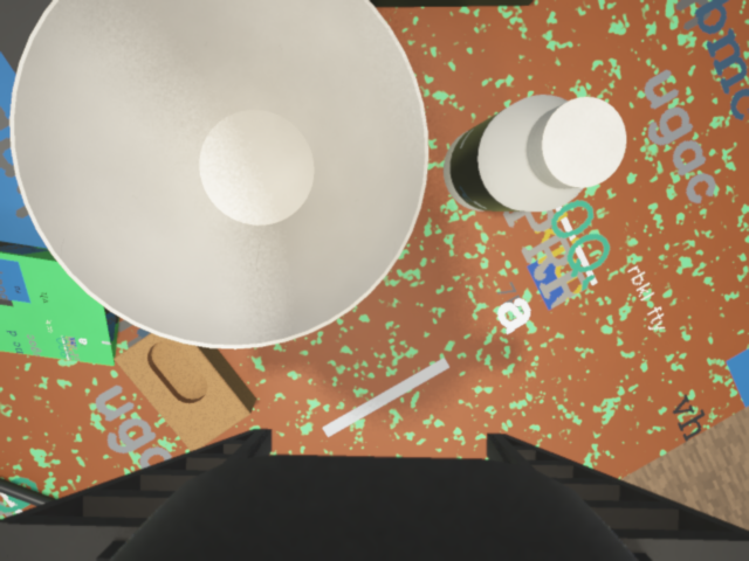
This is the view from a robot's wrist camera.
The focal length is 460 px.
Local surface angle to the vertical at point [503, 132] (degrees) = 26
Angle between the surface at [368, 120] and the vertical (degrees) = 35
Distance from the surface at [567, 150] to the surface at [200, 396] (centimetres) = 21.7
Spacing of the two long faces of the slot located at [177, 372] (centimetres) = 1.9
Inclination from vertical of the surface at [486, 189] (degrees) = 0
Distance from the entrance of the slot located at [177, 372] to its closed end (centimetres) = 0.6
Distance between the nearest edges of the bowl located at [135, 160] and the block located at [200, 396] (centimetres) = 3.4
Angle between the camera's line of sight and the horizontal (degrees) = 80
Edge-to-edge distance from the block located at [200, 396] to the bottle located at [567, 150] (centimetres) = 16.1
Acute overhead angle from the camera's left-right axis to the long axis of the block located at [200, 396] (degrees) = 56
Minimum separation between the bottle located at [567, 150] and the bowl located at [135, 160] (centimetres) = 2.4
